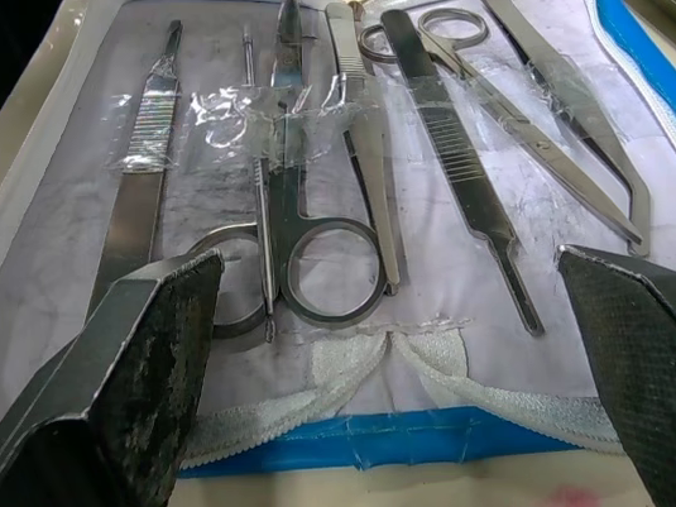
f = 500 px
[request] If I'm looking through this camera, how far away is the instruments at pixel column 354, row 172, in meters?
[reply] 0.120 m
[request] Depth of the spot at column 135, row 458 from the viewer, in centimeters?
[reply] 6.3 cm
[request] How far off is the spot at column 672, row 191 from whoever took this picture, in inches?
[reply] 4.4 in
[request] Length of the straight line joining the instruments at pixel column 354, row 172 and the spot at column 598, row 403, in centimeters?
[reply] 7.0 cm
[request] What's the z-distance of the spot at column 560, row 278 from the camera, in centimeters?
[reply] 9.8 cm
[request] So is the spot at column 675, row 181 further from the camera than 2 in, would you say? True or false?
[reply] True
